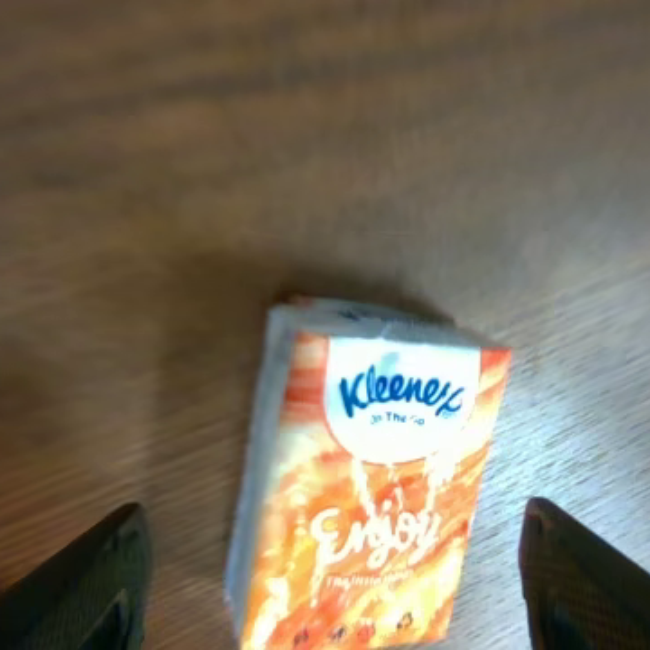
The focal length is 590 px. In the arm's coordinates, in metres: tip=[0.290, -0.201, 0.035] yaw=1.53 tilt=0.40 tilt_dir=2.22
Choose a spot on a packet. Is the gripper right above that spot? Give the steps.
Packet: pixel (380, 381)
Where the gripper would land: (304, 481)
Error right in the picture ≈ 0.014 m
Error up in the picture ≈ 0.019 m
Picture right, in the arm's axes = (cos(yaw), sin(yaw)) = (cos(1.53), sin(1.53)) = (0.041, 0.999)
Picture up, in the arm's axes = (-sin(yaw), cos(yaw)) = (-0.999, 0.041)
Move = error right × picture right + error up × picture up = 0.014 × (0.041, 0.999) + 0.019 × (-0.999, 0.041) = (-0.018, 0.015) m
Target = tip + move = (0.290, -0.201) + (-0.018, 0.015) = (0.272, -0.186) m
Distance to move = √((-0.018)² + 0.015²) = 0.023 m
Lined up (within 0.02 m)? 0.023 ≥ 0.02, so no
